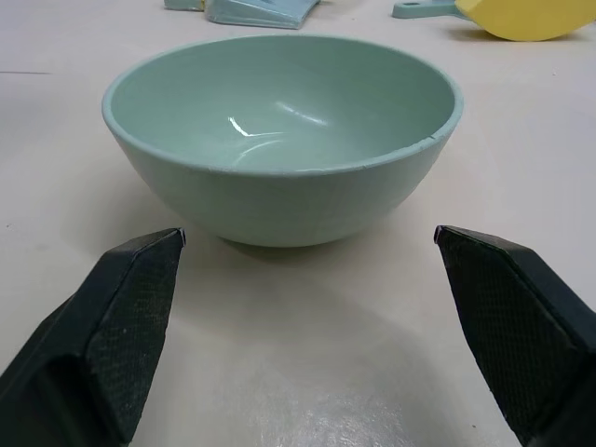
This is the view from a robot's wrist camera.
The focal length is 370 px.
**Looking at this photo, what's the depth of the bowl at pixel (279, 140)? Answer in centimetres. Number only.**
20.0

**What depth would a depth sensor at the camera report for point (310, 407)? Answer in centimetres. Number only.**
10.9

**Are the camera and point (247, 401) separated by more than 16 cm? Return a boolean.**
False

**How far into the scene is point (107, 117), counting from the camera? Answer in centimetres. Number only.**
11.8

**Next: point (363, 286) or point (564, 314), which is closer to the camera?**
point (564, 314)

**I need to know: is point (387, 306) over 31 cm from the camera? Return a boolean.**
False

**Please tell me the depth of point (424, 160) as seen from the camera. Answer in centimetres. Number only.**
10.5

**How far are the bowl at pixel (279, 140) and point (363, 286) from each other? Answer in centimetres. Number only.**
9.7

